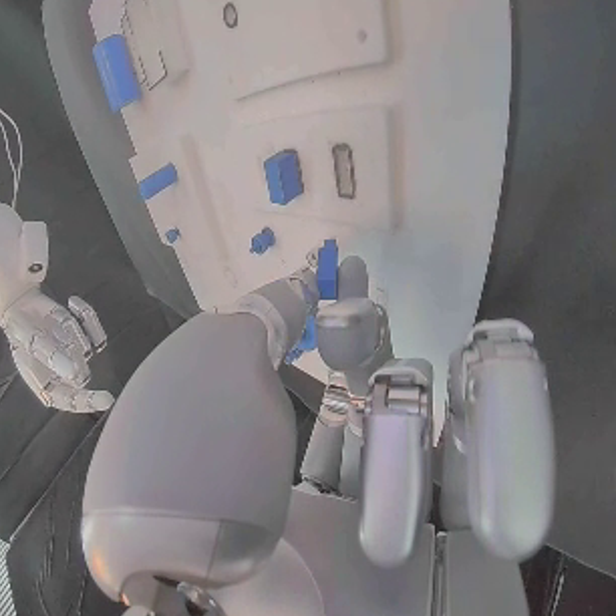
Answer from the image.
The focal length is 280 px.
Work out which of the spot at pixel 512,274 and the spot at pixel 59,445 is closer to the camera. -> spot at pixel 512,274
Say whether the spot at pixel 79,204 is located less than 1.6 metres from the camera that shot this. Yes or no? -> Yes
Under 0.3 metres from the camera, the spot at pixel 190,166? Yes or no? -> Yes
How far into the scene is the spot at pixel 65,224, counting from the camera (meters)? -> 0.81
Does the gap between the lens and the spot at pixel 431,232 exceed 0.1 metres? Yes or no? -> Yes
